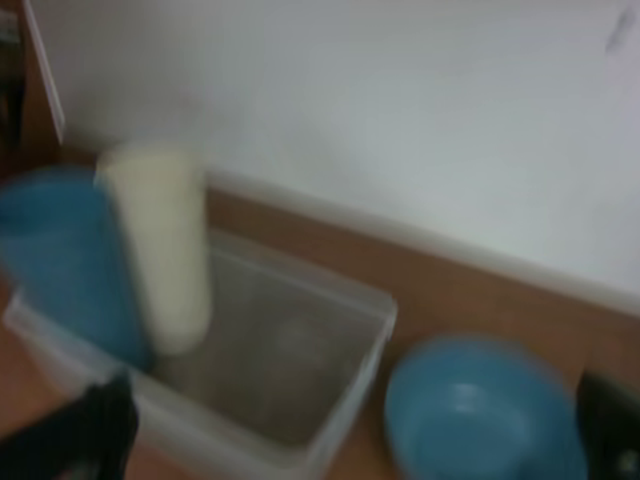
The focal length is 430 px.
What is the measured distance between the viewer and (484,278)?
0.630 meters

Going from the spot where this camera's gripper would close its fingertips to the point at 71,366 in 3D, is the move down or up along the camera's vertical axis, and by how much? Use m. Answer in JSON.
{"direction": "down", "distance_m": 0.071}

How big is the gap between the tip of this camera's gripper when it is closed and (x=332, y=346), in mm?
383

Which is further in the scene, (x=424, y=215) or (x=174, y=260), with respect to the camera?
(x=424, y=215)

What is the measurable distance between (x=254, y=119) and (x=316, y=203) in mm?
181

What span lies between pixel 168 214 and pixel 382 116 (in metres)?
0.375

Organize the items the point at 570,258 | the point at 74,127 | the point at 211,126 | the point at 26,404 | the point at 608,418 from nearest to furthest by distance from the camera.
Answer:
the point at 608,418 → the point at 26,404 → the point at 570,258 → the point at 211,126 → the point at 74,127

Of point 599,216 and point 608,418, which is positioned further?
point 599,216

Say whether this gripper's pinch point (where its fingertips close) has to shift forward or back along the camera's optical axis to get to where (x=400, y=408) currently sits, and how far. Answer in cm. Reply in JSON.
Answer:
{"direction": "forward", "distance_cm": 29.6}

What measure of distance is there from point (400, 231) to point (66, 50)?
0.764 meters

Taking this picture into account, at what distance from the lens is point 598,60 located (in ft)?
1.587

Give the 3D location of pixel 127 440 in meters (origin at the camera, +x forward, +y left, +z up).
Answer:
(0.093, 0.040, -0.042)

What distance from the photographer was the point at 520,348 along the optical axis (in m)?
0.509

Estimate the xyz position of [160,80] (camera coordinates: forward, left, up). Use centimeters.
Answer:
(81.5, 29.3, 29.5)

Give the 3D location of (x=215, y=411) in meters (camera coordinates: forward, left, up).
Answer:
(0.420, 0.099, -0.164)

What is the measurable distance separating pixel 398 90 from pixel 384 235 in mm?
232

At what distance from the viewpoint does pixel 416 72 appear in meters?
0.588

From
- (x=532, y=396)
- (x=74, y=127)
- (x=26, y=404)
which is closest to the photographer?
(x=532, y=396)

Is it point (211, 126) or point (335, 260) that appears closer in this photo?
point (335, 260)

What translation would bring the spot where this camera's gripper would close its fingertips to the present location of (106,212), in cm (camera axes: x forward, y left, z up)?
(25.6, 17.4, 5.6)

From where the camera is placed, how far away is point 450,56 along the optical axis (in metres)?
0.559

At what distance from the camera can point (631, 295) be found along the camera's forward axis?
1.926ft

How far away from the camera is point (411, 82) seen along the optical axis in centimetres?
59.8

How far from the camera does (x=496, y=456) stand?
386 millimetres

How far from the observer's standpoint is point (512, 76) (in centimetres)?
53.4

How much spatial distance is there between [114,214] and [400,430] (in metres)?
0.312

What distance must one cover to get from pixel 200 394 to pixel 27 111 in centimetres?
85.5
